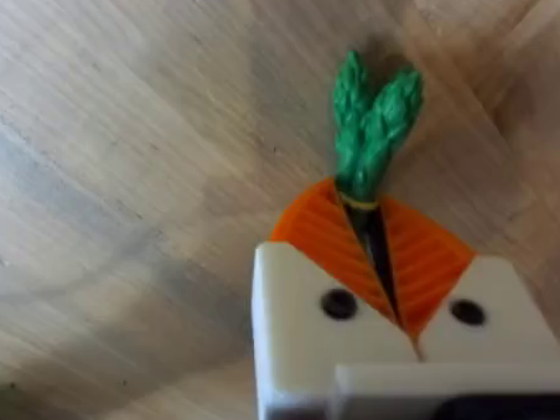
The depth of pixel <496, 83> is 8.1in.
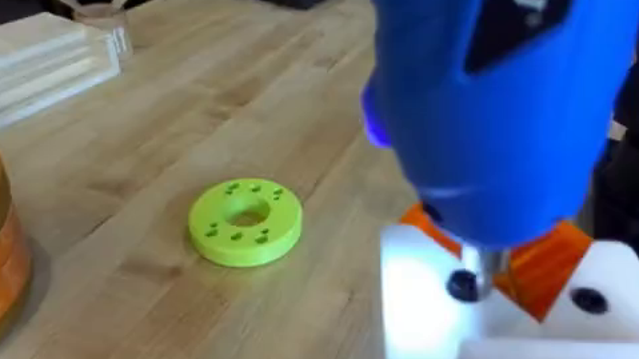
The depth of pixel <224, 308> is 13.6in.
